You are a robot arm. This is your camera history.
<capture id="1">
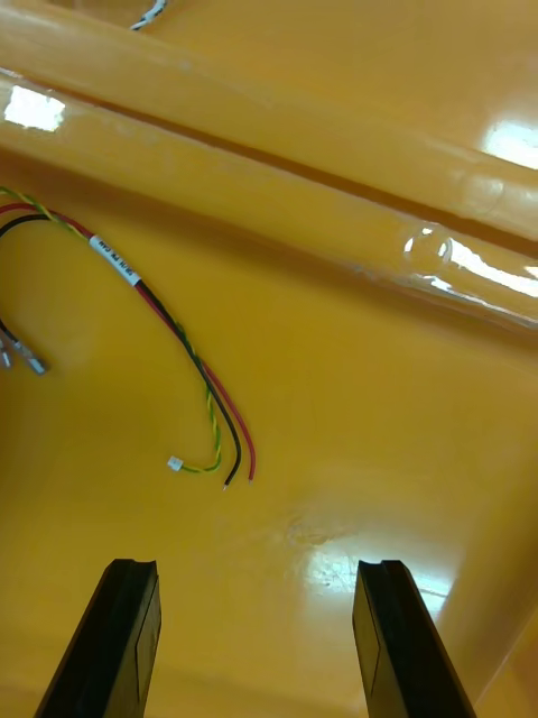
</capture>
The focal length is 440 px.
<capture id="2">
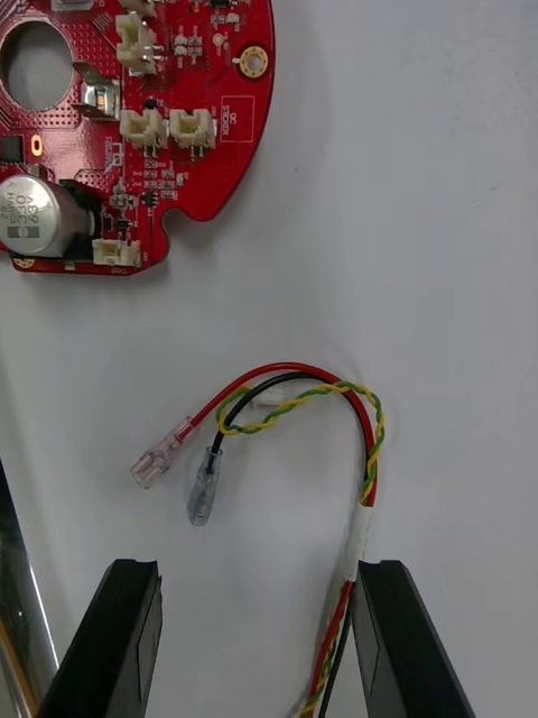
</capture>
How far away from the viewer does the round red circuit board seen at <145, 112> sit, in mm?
90 mm
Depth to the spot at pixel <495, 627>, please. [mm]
138 mm
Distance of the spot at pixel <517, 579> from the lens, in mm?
135 mm
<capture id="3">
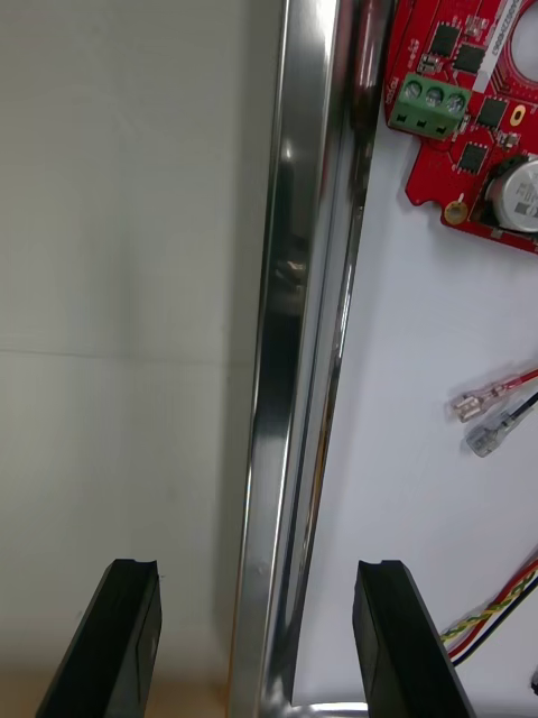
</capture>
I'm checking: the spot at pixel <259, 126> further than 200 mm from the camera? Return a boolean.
False
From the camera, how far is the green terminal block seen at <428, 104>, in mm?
99 mm
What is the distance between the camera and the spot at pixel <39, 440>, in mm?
156 mm
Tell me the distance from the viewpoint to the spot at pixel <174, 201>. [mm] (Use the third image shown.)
125 mm
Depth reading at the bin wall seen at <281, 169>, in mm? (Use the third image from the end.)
103 mm
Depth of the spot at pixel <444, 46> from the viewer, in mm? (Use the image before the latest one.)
108 mm
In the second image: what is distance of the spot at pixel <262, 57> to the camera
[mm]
92 mm
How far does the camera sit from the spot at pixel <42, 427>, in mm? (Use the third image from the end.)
194 mm
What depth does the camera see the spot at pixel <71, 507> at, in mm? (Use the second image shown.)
126 mm
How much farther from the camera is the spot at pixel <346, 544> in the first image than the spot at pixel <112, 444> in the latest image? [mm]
54 mm
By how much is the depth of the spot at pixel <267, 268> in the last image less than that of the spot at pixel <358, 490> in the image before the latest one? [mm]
21 mm
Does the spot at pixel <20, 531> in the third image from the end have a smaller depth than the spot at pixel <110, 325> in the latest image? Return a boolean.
False
